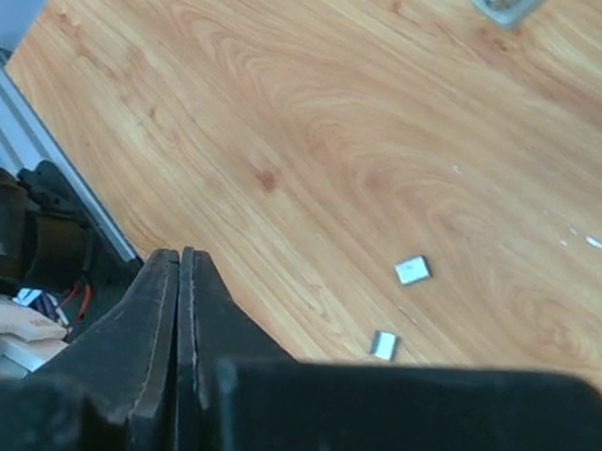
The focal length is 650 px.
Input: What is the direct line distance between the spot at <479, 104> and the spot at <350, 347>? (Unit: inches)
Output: 6.4 inches
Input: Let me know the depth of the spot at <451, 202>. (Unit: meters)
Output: 0.393 meters
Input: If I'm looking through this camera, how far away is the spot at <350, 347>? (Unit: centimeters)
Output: 40.8 centimeters
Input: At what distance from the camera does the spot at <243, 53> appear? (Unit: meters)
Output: 0.483 meters
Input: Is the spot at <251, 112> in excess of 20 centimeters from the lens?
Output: yes
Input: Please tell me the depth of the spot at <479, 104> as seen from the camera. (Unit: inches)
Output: 15.6 inches
